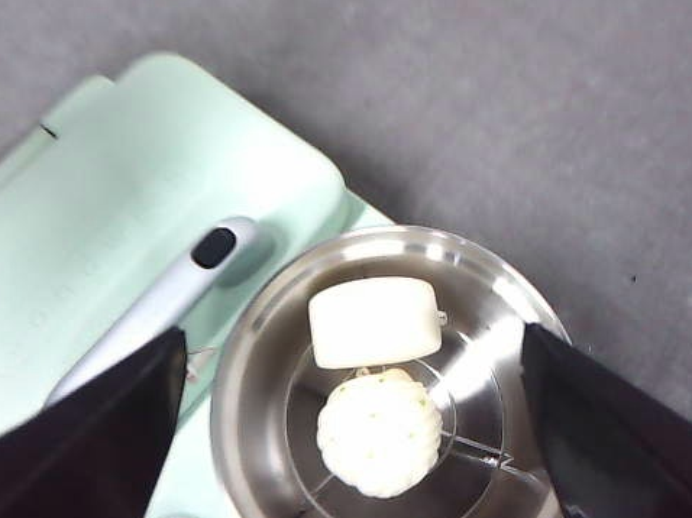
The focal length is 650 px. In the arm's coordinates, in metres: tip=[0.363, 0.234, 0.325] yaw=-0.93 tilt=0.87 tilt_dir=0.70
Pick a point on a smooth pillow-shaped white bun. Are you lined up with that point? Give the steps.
Smooth pillow-shaped white bun: at (377, 320)
Going straight down, the gripper lands at: (380, 458)
Error right in the image: about 0.000 m
Error up in the image: about 0.056 m
Image right, in the arm's axes = (cos(yaw), sin(yaw)) = (cos(-0.93), sin(-0.93)) = (0.598, -0.802)
Image up, in the arm's axes = (-sin(yaw), cos(yaw)) = (0.802, 0.598)
Move = error right * image right + error up * image up = 0.000 * (0.598, -0.802) + 0.056 * (0.802, 0.598) = (0.045, 0.033) m
Goal = tip + move = (0.363, 0.234) + (0.045, 0.033) = (0.408, 0.267) m
Distance to move = sqrt(0.045^2 + 0.033^2) = 0.056 m
Lined up (within 0.02 m)? 0.056 >= 0.02, so no
